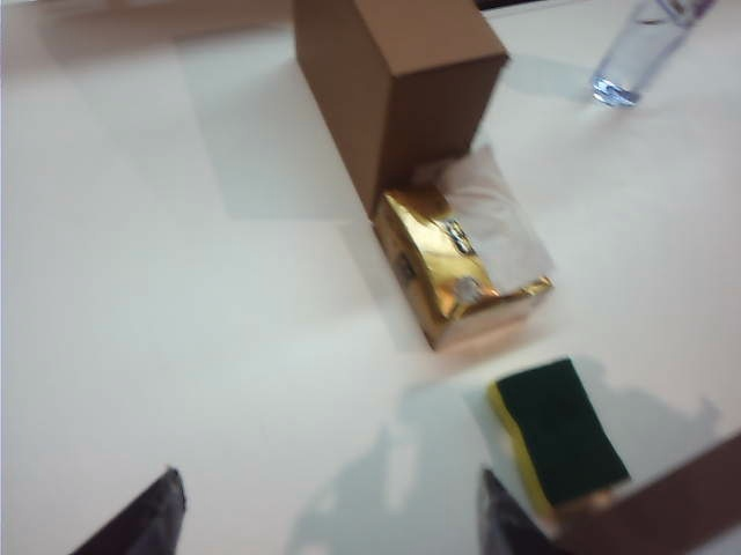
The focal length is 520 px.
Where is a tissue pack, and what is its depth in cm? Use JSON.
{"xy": [454, 297], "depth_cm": 40.8}
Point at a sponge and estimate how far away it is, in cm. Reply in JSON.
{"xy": [570, 461], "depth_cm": 39.0}
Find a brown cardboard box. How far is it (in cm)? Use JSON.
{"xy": [402, 72], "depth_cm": 35.3}
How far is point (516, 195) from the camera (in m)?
0.541
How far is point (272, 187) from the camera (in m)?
0.506
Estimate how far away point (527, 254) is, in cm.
44.0
